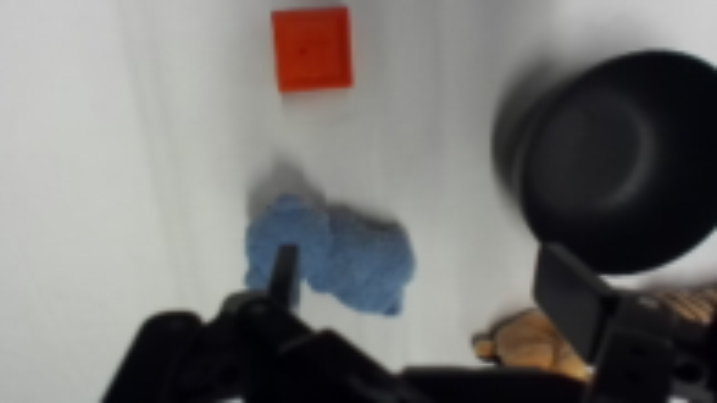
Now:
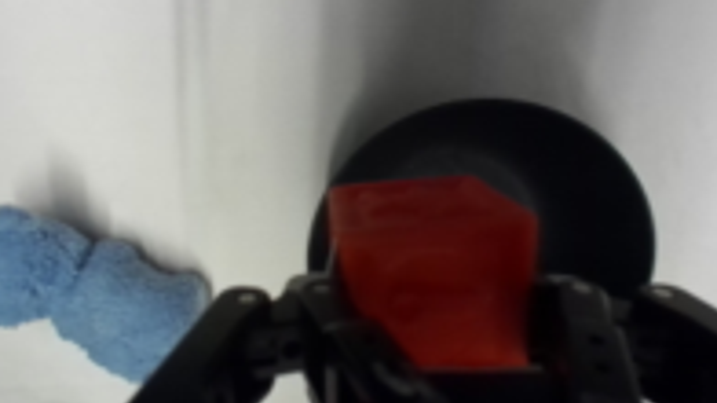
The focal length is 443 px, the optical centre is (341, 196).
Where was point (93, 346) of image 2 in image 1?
[348, 289]
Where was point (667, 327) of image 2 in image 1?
on the gripper
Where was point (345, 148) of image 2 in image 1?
[505, 108]
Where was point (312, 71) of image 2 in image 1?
[477, 55]
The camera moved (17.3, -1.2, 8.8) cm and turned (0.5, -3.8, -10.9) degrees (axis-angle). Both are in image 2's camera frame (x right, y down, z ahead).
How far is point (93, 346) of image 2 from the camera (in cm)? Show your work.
Match in image 1: (348, 289)
Lens distortion: small
With the camera's turn undone = (348, 289) rotated by (-0.5, 3.8, 10.9) degrees = (359, 296)
Shift in x = 359 - 93 = 266 px
Pixels from centre = 359 - 341 = 18 px
Depth = (focal length · move right - pixels from centre · move ahead) / shift = (443 · 17.3 - 18 · 8.8) / 266 = (7663.9 - 158.4) / 266 = 7505.5 / 266 = 28.2 cm
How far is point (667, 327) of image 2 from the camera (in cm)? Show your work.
Match in image 1: it moves with the camera, so can't triangulate
Depth ≈ 10.5 cm
